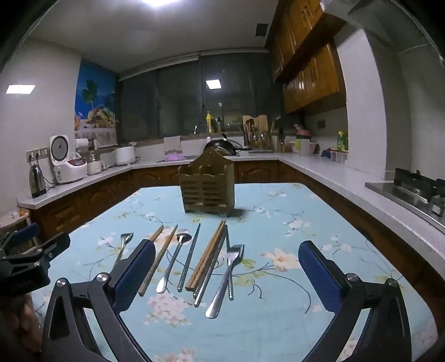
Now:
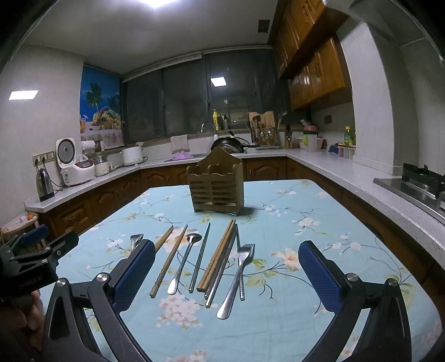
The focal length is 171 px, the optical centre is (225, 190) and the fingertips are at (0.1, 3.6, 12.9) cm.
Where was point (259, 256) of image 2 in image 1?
[248, 257]
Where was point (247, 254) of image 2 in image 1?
[236, 255]
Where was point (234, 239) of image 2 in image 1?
[224, 239]
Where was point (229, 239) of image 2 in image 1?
[219, 239]
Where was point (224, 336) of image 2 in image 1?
[212, 334]
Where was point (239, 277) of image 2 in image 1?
[228, 276]
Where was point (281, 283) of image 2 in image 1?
[270, 283]
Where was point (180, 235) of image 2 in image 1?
[170, 234]
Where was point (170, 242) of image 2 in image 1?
[160, 241]
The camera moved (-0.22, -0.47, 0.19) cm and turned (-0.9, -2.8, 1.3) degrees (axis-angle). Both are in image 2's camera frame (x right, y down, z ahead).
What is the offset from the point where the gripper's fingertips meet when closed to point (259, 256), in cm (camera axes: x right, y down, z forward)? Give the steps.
Same point in image 1: (248, 257)
Lens distortion: small
Corrected for the turn = (248, 257) rotated by (0.9, 2.8, -1.3) degrees = (258, 254)
Parallax in y = 254 - 256 = -2 px, too small to triangulate
Estimated depth ~ 27.3 cm
Right of the camera ~ 5.8 cm
Down from the camera ~ 11.3 cm
From the fingertips = (right, down, depth) - fingertips = (5.8, 11.3, 27.3) - (0.1, 3.6, 12.9) = (5.7, 7.7, 14.4) cm
Between the fingers? no
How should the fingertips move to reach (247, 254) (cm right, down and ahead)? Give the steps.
Same point in image 1: (236, 255)
Lens distortion: small
Corrected for the turn = (236, 255) rotated by (0.9, 2.8, -1.3) degrees = (246, 252)
Parallax in y = 252 - 254 = -2 px, too small to triangulate
Estimated depth ~ 28.1 cm
Right of the camera ~ 3.8 cm
Down from the camera ~ 11.1 cm
From the fingertips = (right, down, depth) - fingertips = (3.8, 11.1, 28.1) - (0.1, 3.6, 12.9) = (3.7, 7.5, 15.2) cm
Between the fingers? no
